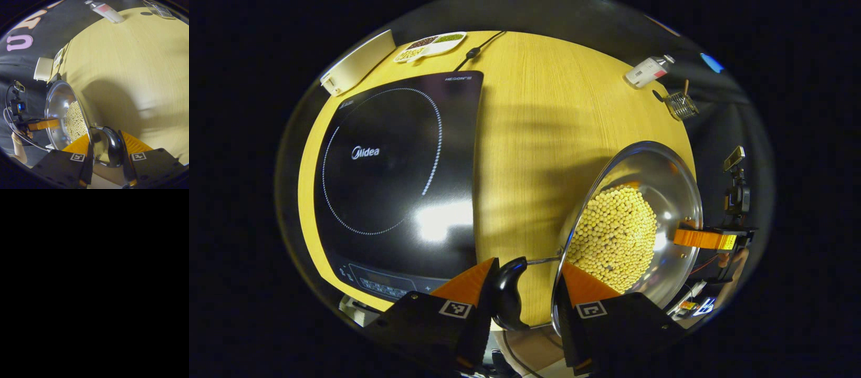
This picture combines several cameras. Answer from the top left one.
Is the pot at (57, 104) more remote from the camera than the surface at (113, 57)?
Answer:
yep
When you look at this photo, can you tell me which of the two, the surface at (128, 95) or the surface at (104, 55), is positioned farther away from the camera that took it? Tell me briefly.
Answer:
the surface at (104, 55)
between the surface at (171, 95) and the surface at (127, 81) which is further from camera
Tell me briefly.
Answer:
The surface at (127, 81), by depth.
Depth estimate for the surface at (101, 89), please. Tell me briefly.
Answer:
About 0.260 meters from the camera.
